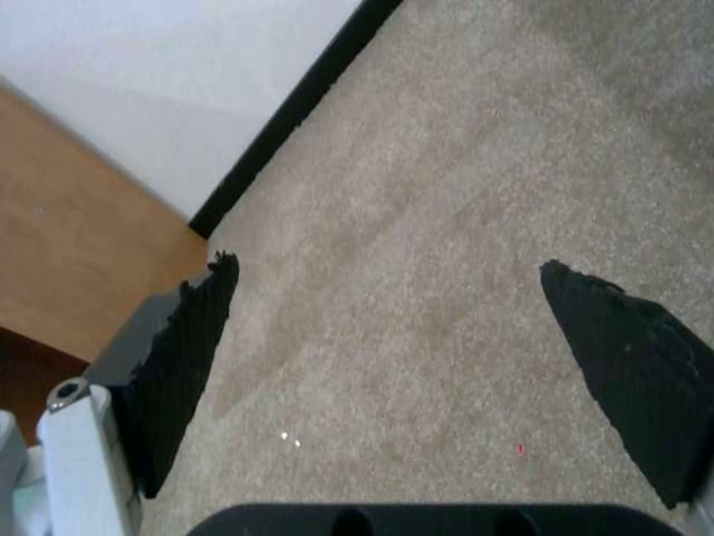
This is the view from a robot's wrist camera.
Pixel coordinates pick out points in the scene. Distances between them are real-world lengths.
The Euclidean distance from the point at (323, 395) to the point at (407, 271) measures 0.148 m.
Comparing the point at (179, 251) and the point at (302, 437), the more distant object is the point at (179, 251).
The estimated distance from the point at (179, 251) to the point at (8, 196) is 0.281 m.
